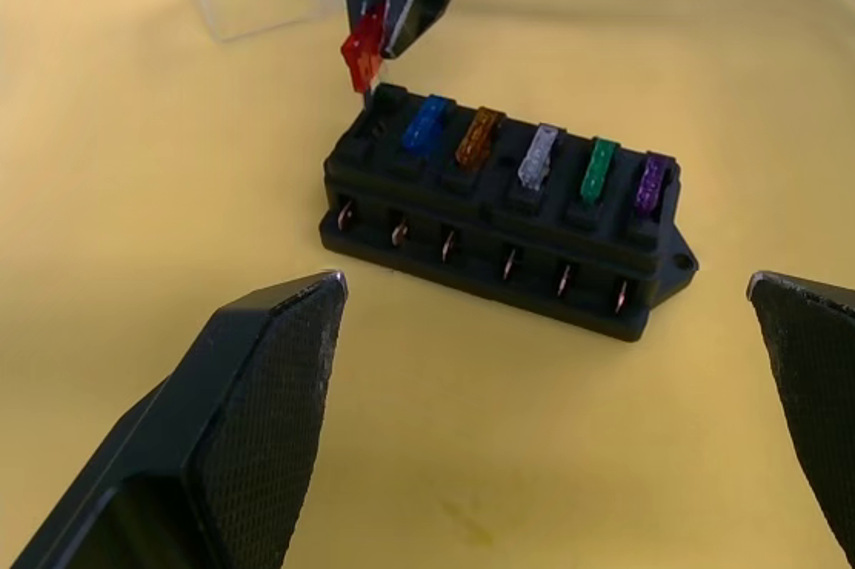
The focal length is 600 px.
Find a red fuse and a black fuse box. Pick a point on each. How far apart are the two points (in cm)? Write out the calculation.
Red fuse: pixel (363, 46), depth ~ 13.5 cm
Black fuse box: pixel (595, 265), depth ~ 15.3 cm
Offset in the image plane ~ 7.4 cm
Depth offset = 15.3 - 13.5 = 1.8 cm
Straight-line distance = sqrt(offset in the image plane**2 + depth offset**2) = sqrt(7.4**2 + 1.8**2) = 7.6 cm
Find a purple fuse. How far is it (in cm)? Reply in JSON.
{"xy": [657, 165], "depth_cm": 15.8}
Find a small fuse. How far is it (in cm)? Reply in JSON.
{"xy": [534, 168], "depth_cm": 15.4}
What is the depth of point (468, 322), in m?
0.169
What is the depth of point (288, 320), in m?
0.076
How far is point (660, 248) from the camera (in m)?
0.150
